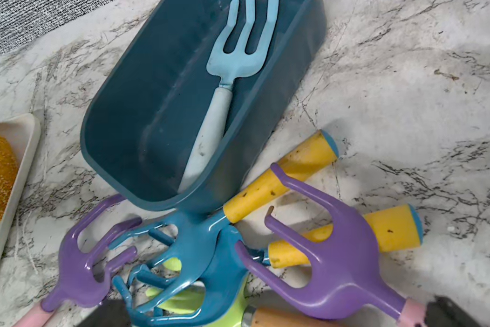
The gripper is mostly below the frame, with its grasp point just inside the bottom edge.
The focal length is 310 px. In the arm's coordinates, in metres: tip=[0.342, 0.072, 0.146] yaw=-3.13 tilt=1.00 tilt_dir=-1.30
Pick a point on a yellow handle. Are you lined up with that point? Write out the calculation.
Yellow handle: at (313, 154)
Going straight down, the gripper lands at: (349, 321)
Gap right in the image ≈ -0.014 m
Gap up in the image ≈ 0.104 m
Image right, in the arm's axes = (cos(yaw), sin(yaw)) = (cos(-3.13), sin(-3.13)) = (-1.000, -0.012)
Image up, in the arm's axes = (-sin(yaw), cos(yaw)) = (0.012, -1.000)
Move = gap right × image right + gap up × image up = -0.014 × (-1.000, -0.012) + 0.104 × (0.012, -1.000) = (0.015, -0.104) m
Target = tip + move = (0.342, 0.072) + (0.015, -0.104) = (0.357, -0.032) m
Distance to move = √(0.015² + (-0.104)²) = 0.105 m
Lined up (within 0.02 m)? 0.105 ≥ 0.02, so no
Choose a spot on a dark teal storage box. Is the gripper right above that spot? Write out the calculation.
Dark teal storage box: at (149, 106)
Going straight down, the gripper lands at: (349, 321)
Gap right in the image ≈ -0.191 m
Gap up in the image ≈ 0.188 m
Image right, in the arm's axes = (cos(yaw), sin(yaw)) = (cos(-3.13), sin(-3.13)) = (-1.000, -0.012)
Image up, in the arm's axes = (-sin(yaw), cos(yaw)) = (0.012, -1.000)
Move = gap right × image right + gap up × image up = -0.191 × (-1.000, -0.012) + 0.188 × (0.012, -1.000) = (0.193, -0.186) m
Target = tip + move = (0.342, 0.072) + (0.193, -0.186) = (0.535, -0.114) m
Distance to move = √(0.193² + (-0.186)²) = 0.268 m
Lined up (within 0.02 m)? 0.268 ≥ 0.02, so no
